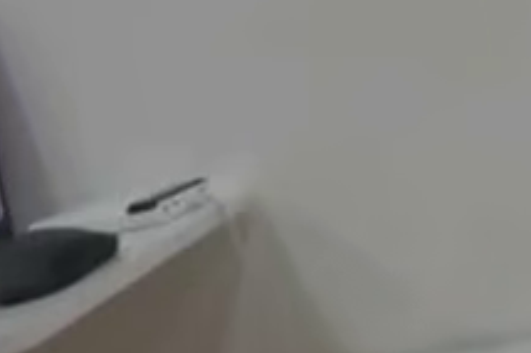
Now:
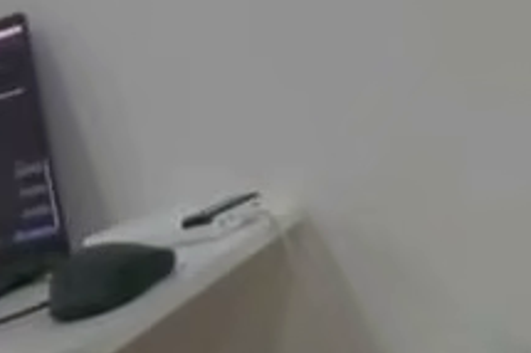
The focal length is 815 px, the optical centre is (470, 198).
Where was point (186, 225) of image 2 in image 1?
[131, 211]
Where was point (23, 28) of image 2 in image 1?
out of view
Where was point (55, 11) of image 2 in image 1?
out of view
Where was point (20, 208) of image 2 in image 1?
out of view
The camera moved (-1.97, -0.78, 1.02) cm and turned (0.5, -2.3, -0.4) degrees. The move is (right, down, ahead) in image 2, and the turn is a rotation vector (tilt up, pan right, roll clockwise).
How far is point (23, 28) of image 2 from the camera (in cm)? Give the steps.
In image 1: out of view, so can't triangulate
Estimated depth ≈ 81.9 cm
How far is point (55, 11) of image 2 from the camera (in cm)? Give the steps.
In image 1: out of view, so can't triangulate
Estimated depth ≈ 82.4 cm
